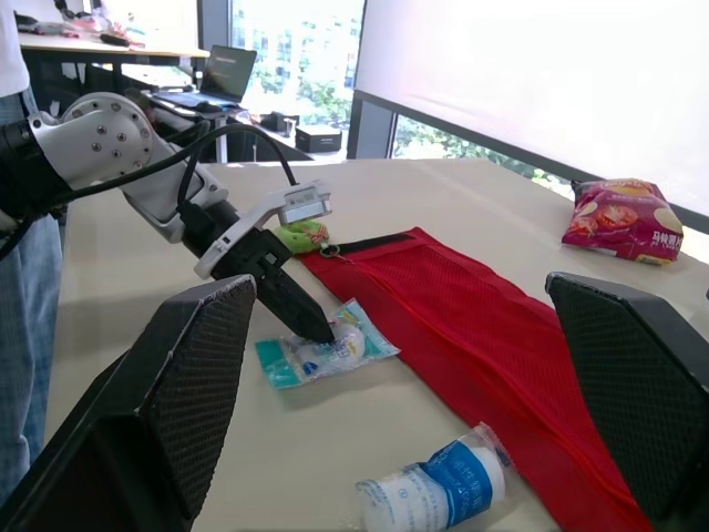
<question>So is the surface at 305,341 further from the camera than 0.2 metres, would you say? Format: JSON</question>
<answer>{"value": true}</answer>
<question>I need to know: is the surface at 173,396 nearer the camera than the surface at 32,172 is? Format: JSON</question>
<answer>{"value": true}</answer>
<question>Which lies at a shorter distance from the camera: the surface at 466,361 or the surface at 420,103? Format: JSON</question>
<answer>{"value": "surface at 466,361"}</answer>
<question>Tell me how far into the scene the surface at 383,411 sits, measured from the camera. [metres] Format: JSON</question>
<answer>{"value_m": 0.30}</answer>
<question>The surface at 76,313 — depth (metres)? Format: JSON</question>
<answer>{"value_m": 0.35}</answer>
